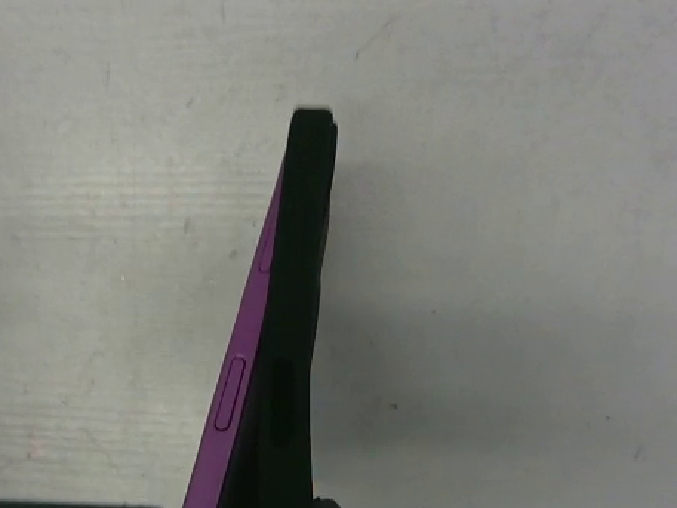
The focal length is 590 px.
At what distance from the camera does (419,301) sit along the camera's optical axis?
23.3 centimetres

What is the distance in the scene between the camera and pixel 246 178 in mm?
221

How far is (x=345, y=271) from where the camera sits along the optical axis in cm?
22.9

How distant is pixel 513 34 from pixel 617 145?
0.190ft

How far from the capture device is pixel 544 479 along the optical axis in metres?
0.250

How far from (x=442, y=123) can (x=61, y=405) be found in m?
0.188

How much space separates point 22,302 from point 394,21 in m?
0.179

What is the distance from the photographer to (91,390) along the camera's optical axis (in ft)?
0.748

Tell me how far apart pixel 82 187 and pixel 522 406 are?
0.643 feet

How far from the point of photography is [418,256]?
231 millimetres

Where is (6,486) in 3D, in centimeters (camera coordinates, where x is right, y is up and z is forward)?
(-14.0, -9.9, 23.1)

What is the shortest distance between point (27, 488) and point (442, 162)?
21.6 cm

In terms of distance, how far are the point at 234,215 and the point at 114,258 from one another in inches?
1.97

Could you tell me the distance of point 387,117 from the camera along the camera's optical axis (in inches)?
8.72

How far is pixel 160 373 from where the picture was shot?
0.229m

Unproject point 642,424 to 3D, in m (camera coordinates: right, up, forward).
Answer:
(0.125, -0.070, 0.249)

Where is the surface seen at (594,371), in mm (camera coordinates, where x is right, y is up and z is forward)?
(103, -47, 244)

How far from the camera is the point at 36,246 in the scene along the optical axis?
8.56 inches
